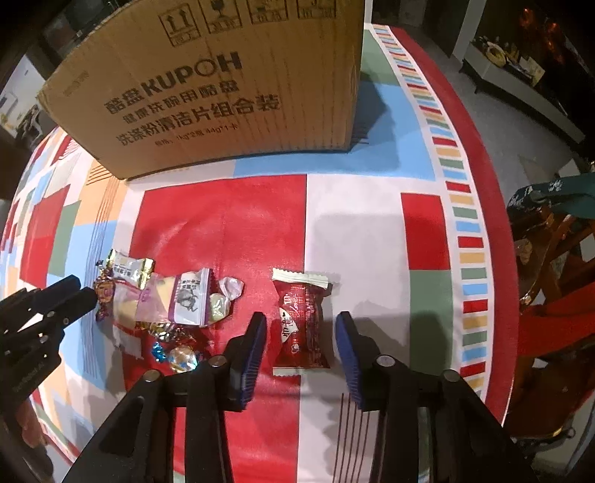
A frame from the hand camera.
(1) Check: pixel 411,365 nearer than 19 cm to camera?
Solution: yes
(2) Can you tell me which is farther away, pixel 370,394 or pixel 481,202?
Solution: pixel 481,202
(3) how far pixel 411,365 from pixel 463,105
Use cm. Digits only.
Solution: 27.4
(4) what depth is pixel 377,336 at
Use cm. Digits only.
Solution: 13.4
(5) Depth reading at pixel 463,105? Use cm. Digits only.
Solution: 16.9
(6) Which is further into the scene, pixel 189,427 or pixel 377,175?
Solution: pixel 377,175
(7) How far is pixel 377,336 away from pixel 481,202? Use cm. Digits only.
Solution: 14.3
